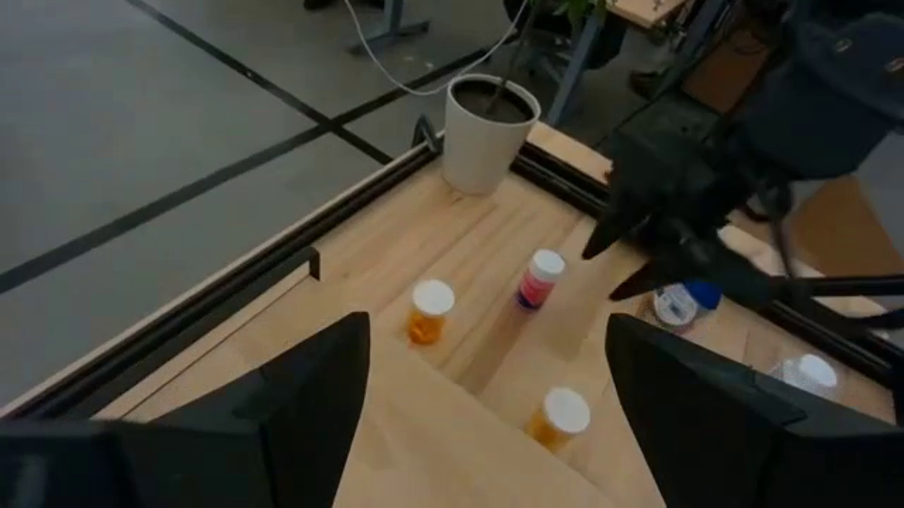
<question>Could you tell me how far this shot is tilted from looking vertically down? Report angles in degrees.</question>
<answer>~45 degrees.</answer>
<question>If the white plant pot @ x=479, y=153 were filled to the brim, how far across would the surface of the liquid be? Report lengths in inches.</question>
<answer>~4.6 inches.</answer>
